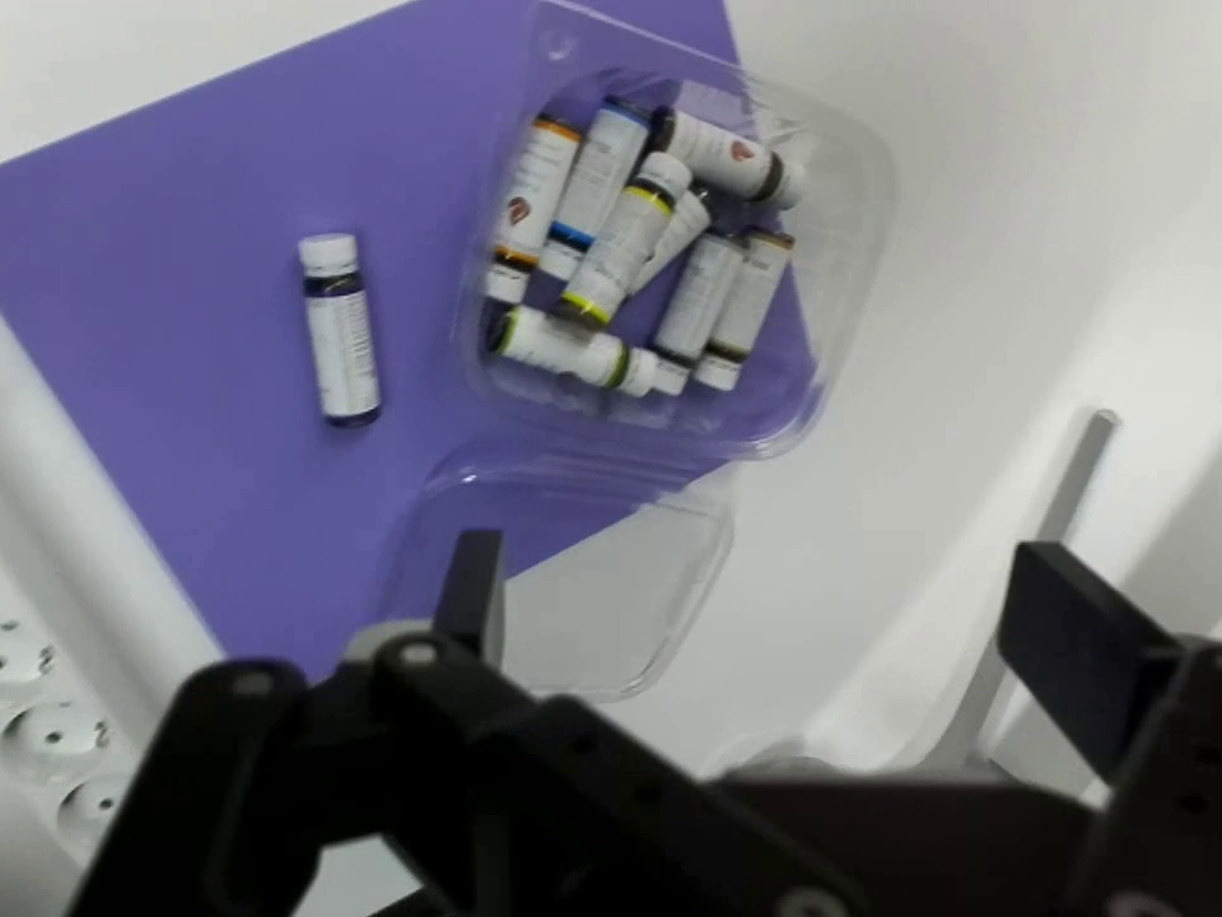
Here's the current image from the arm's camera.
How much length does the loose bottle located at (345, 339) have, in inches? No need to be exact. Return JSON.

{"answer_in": 3}

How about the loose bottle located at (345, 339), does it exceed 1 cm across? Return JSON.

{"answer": true}

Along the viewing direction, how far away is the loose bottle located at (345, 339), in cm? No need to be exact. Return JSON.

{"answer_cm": 38}

